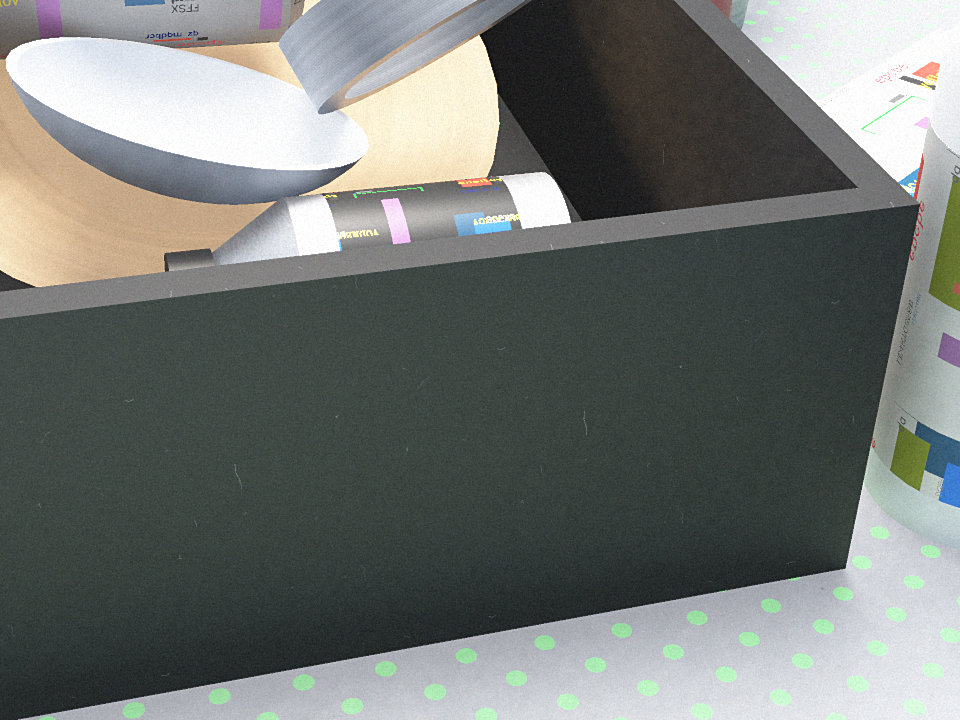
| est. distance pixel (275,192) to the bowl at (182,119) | 0.082 meters |
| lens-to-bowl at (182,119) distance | 0.524 meters |
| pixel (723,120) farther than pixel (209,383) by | 0.109 meters |
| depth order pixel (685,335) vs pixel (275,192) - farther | Pixel (275,192) |
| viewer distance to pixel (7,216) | 0.511 meters |
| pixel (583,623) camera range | 0.434 meters |
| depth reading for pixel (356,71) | 0.463 meters |
